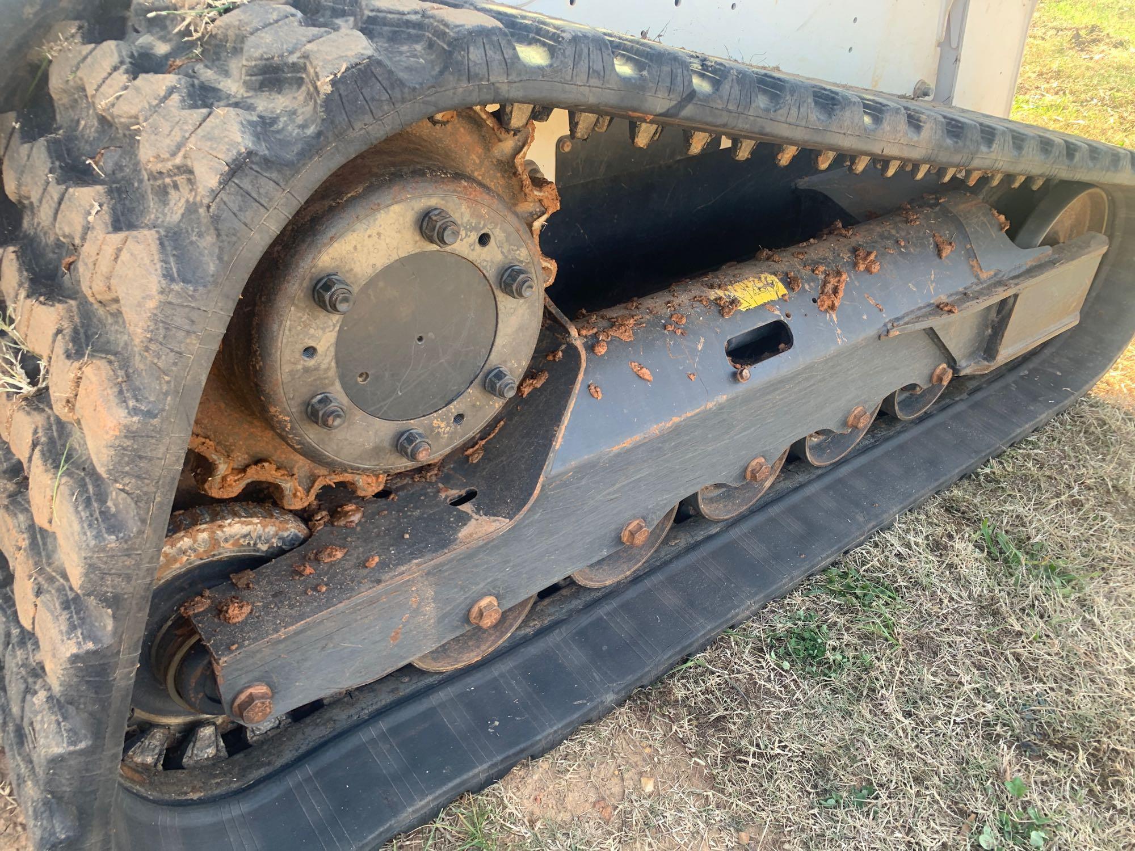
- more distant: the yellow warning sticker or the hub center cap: yellow warning sticker
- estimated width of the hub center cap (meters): 0.18
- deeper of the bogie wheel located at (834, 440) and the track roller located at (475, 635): bogie wheel
